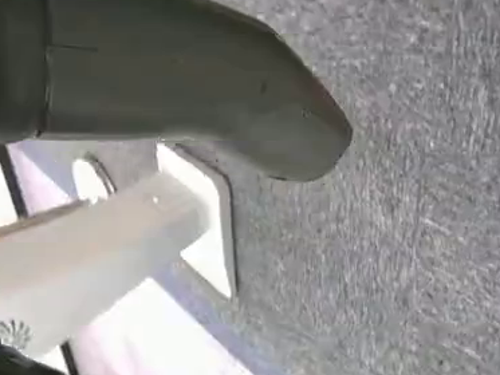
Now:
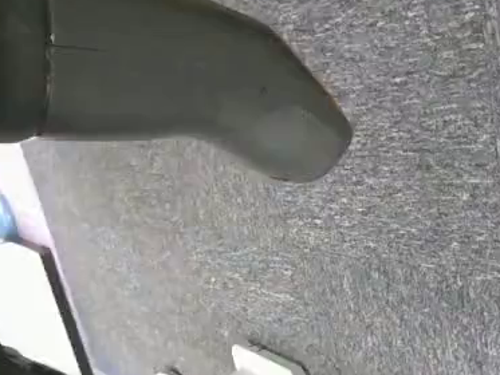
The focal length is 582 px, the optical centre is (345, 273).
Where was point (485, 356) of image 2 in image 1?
[399, 201]
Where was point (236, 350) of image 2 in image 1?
[161, 151]
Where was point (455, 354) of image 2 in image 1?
[371, 193]
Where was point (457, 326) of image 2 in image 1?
[379, 168]
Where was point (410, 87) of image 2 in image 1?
out of view
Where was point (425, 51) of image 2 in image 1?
out of view
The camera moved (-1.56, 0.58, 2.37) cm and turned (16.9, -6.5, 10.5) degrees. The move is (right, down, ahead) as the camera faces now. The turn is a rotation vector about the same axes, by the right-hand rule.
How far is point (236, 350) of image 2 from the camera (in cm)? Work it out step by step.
Same point in image 1: (161, 151)
Lens distortion: small
Without the rotation = (161, 151) rotated by (-16.9, 6.5, -10.5) degrees = (230, 353)
Shift in x = 230 - 236 = -6 px, too small to triangulate
Depth by eye ≈ 114.4 cm
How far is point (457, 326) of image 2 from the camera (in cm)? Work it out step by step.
Same point in image 1: (379, 168)
Lens distortion: small
Without the rotation = (379, 168) rotated by (-16.9, 6.5, -10.5) degrees = (441, 330)
Shift in x = 441 - 457 = -16 px
Pixels from centre = 441 - 345 = 96 px
Depth = (focal length · move right - pixels from centre · move ahead) / shift = (582 · (-1.56) - 96 · 2.37) / (-16) = (-907.92 - 227.52) / (-16) = -1135.44 / (-16) = 71.0 cm
